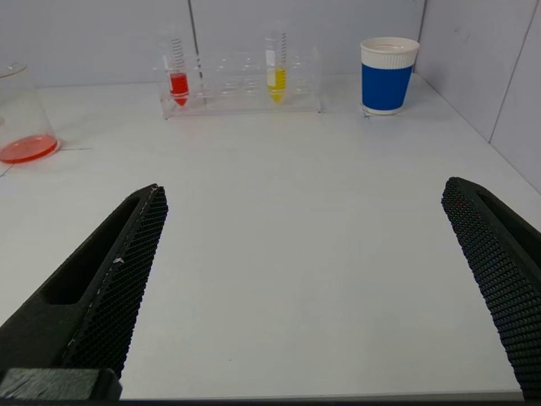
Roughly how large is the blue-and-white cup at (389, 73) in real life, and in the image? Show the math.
True size ~ 11.0 cm
Edge pixels: (389, 37), (389, 114)
Apparent size = 114 - 37 = 77 px
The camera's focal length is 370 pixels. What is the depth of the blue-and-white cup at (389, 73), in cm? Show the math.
Depth = focal length * true size / apparent size = 370 * 11.0 / 77 = 52.9 cm
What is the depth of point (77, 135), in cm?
52.2
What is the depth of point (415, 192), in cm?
37.5
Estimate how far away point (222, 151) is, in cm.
46.0
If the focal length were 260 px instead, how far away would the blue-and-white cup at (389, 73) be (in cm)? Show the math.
Depth = focal length * true size / apparent size = 260 * 11.0 / 77 = 37.1 cm
